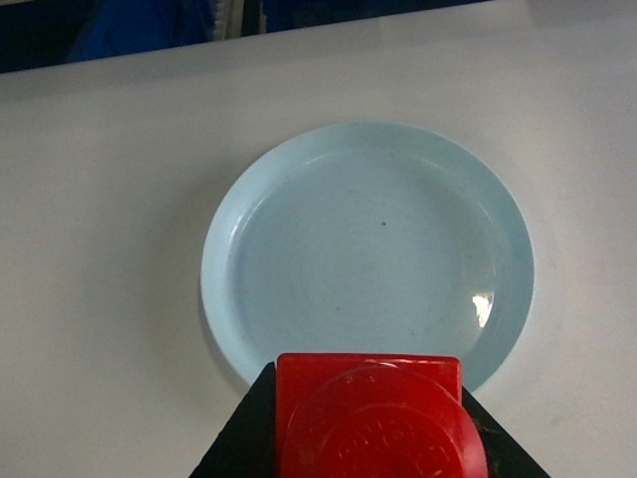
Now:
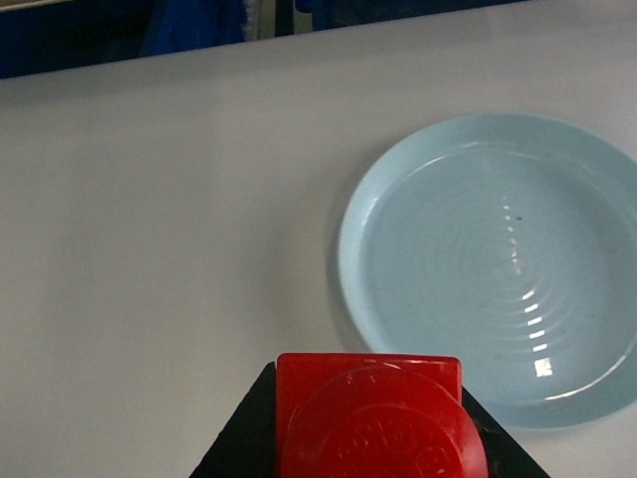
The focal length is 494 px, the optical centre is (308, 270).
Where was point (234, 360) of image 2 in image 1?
[103, 361]
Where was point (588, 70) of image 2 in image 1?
[468, 79]
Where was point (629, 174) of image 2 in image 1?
[487, 181]
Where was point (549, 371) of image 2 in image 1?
hidden
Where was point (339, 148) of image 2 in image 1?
[224, 156]
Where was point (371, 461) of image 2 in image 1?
on the gripper
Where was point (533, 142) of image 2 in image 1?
[403, 150]
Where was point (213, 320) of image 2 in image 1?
[88, 322]
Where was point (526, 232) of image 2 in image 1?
[388, 237]
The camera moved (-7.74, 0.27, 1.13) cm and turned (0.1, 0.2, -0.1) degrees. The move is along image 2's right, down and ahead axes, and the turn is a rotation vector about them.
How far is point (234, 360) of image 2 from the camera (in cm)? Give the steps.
Match in image 1: (103, 361)
Lens distortion: small
Without the rotation = (103, 361) rotated by (-0.1, -0.2, 0.1) degrees = (101, 362)
Shift in x = 101 - 234 = -133 px
Pixels from centre = 101 - 308 = -207 px
Depth = (focal length × move right - pixels from centre × move ahead) / shift = (494 × (-7.74) - (-207) × 1.13) / (-133) = (-3823.56 - (-233.91)) / (-133) = -3589.65 / (-133) = 27.0 cm
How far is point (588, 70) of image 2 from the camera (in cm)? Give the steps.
Match in image 1: (468, 79)
Lens distortion: small
Without the rotation = (468, 79) rotated by (-0.1, -0.2, 0.1) degrees = (466, 80)
Shift in x = 466 - 588 = -122 px
Pixels from centre = 466 - 308 = 158 px
Depth = (focal length × move right - pixels from centre × move ahead) / shift = (494 × (-7.74) - 158 × 1.13) / (-122) = (-3823.56 - 178.54) / (-122) = -4002.1 / (-122) = 32.8 cm
